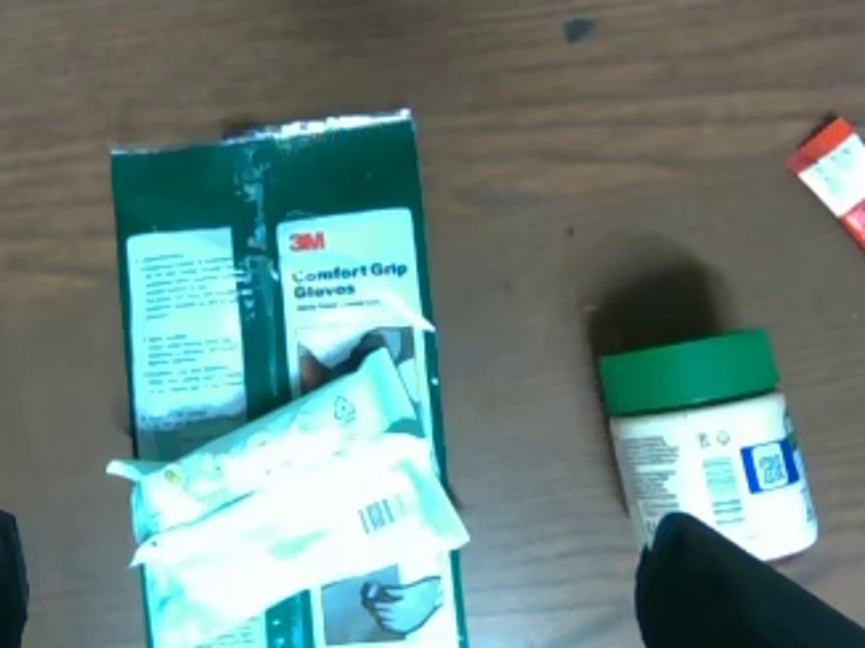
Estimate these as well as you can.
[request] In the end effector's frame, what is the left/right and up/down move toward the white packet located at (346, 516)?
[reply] Right by 0.3 in, then down by 6.8 in.
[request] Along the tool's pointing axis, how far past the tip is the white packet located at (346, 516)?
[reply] Roughly 7.6 in.
